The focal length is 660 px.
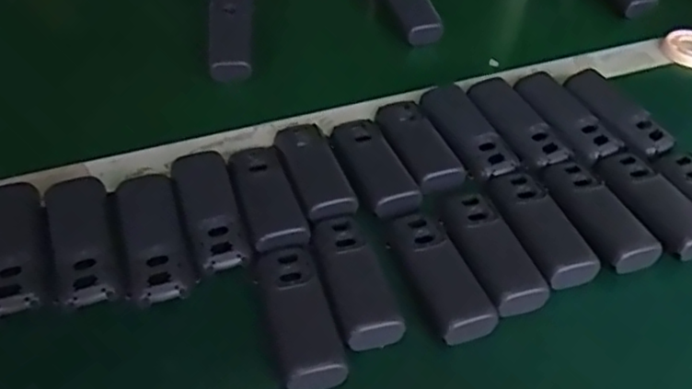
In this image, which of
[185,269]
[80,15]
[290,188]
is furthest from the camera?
[80,15]

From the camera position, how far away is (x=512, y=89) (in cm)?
59.0

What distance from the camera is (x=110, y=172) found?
530mm

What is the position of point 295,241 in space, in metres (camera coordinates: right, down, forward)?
(-0.035, 0.033, 0.468)

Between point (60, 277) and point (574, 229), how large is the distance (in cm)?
36.0

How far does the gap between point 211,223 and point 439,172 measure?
0.589 feet

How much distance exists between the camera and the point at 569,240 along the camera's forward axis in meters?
0.471

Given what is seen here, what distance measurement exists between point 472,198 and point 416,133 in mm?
78

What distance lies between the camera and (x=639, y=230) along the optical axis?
18.88 inches

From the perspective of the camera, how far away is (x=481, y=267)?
457 millimetres

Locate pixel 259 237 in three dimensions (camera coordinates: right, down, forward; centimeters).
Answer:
(-6.2, 3.1, 46.8)

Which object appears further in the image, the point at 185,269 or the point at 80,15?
the point at 80,15

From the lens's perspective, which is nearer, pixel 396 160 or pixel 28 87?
pixel 396 160

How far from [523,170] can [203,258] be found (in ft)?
0.854

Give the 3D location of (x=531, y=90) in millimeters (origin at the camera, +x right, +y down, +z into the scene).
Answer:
(165, -93, 586)

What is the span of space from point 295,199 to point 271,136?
97mm

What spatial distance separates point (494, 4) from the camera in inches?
42.48

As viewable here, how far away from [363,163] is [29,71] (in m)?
0.910

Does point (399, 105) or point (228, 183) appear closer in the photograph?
point (228, 183)

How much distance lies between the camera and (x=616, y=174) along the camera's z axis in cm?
52.8

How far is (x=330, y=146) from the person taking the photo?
0.534 meters

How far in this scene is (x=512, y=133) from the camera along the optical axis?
55.1 centimetres

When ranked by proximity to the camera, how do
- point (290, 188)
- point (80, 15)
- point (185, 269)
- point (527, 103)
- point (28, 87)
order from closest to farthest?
point (185, 269) < point (290, 188) < point (527, 103) < point (80, 15) < point (28, 87)
